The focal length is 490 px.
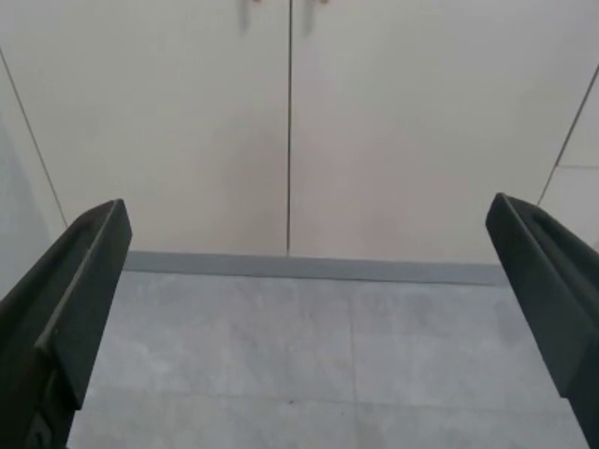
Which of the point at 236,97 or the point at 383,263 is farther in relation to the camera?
the point at 383,263

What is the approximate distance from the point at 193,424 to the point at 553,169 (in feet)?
2.286

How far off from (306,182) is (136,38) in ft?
1.080

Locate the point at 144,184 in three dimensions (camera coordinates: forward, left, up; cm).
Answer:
(79.7, 26.0, 6.7)

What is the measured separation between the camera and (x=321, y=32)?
0.629 m

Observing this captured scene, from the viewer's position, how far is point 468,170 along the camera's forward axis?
77.1cm

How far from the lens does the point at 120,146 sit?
74.8cm

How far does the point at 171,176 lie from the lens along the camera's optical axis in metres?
0.788

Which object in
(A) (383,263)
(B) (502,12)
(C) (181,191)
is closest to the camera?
(B) (502,12)

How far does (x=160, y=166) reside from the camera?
0.774m

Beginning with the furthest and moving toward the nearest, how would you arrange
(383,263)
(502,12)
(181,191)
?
(383,263), (181,191), (502,12)

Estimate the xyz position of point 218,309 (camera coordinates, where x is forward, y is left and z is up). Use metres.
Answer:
(0.946, 0.161, -0.168)

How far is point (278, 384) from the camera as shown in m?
0.835

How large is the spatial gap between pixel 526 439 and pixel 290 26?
0.720m

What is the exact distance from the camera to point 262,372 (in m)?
0.851

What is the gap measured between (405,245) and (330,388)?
11.24 inches

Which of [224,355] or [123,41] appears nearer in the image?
[123,41]

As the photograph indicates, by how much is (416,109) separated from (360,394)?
473mm

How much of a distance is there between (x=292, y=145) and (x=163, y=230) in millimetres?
296

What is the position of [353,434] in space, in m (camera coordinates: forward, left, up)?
(0.772, -0.084, -0.337)

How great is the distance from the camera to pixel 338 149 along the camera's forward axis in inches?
29.50

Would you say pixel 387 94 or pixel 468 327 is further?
pixel 468 327

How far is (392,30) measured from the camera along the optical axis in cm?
62.7
